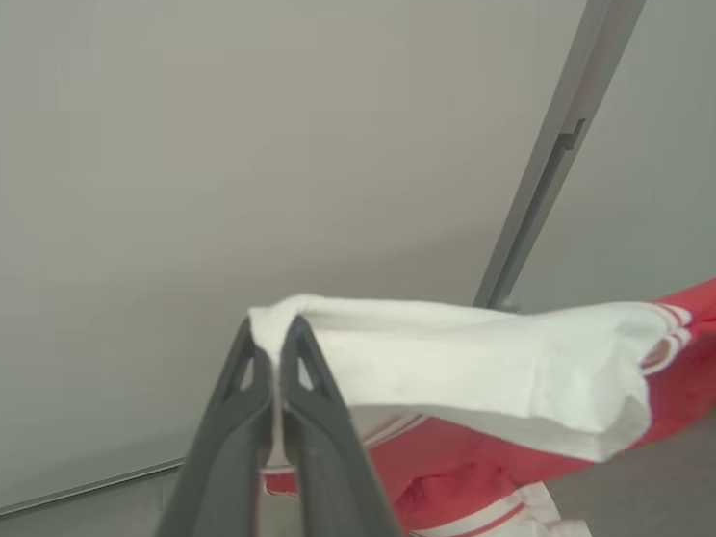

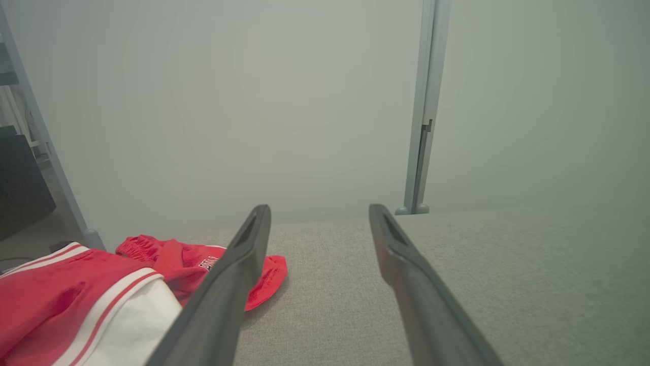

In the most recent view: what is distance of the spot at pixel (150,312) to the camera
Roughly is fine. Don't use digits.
one hundred ninety-three millimetres
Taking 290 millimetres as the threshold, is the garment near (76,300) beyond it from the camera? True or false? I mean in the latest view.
false
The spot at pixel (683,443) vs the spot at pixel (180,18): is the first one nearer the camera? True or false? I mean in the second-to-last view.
false
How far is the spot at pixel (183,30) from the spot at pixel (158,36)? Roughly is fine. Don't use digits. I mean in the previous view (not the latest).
thirteen millimetres
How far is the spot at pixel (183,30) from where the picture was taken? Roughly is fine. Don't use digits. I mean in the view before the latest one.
two hundred thirty-seven millimetres
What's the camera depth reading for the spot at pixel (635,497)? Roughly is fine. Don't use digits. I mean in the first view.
three hundred seventy-nine millimetres
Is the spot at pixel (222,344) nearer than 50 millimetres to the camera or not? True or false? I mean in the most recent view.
false
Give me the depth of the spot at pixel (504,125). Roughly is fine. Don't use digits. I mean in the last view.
seven hundred eight millimetres
